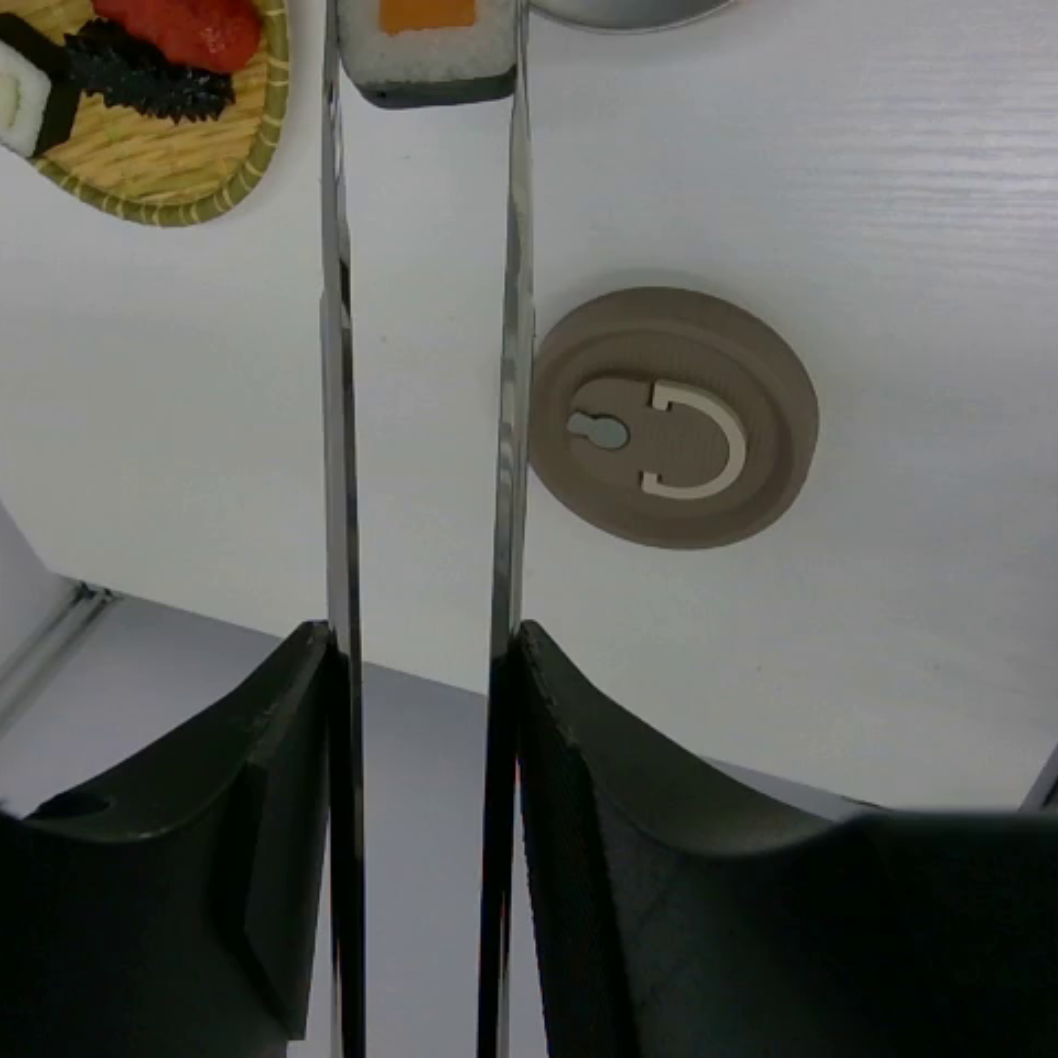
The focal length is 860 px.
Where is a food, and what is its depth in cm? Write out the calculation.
Location: (117, 67)
Endpoints: (64, 42), (220, 114)
Size in the image = √((220 - 64)² + (114 - 42)²) = 172 px
Real size ≈ 6.6 cm
Distance from the camera = focal length · real size / size in the image = 860 · 6.6 / 172 = 33.0 cm
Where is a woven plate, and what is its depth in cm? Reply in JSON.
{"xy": [150, 170], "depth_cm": 36.0}
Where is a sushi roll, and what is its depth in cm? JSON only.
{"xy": [14, 89], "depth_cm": 33.5}
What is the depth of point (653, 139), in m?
0.28
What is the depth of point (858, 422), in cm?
31.4
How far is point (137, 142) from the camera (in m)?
0.35
